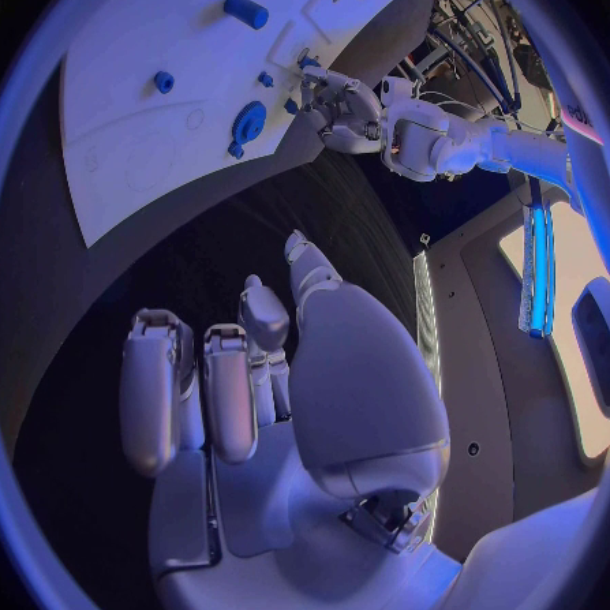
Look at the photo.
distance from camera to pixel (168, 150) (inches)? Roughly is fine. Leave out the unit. 6
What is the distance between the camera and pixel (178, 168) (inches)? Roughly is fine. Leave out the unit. 7
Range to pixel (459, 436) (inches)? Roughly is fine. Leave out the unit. 35
